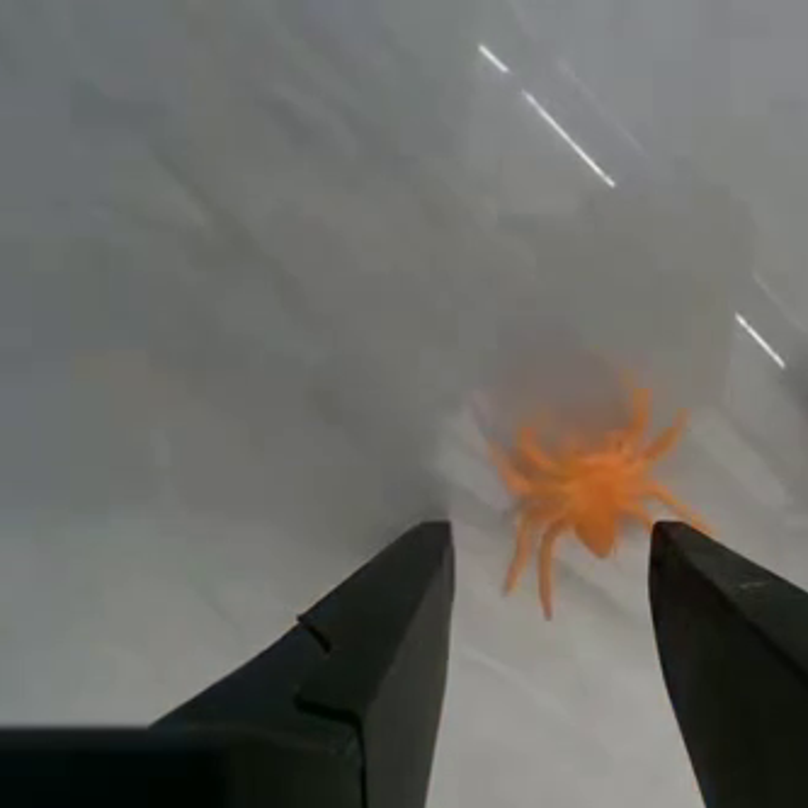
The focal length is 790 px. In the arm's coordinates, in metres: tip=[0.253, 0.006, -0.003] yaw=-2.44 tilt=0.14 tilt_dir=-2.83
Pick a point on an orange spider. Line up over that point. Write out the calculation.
Orange spider: at (588, 493)
Spot straight below the gripper: (562, 547)
Error right in the image ≈ 0.004 m
Error up in the image ≈ 0.008 m
Image right, in the arm's axes = (cos(yaw), sin(yaw)) = (cos(-2.44), sin(-2.44)) = (-0.764, -0.645)
Image up, in the arm's axes = (-sin(yaw), cos(yaw)) = (0.645, -0.764)
Move = error right × image right + error up × image up = 0.004 × (-0.764, -0.645) + 0.008 × (0.645, -0.764) = (0.002, -0.009) m
Target = tip + move = (0.253, 0.006) + (0.002, -0.009) = (0.255, -0.003) m
Length of the move = √(0.002² + (-0.009)²) = 0.009 m
Lined up before moving (within 0.02 m)? 0.009 < 0.02, so yes
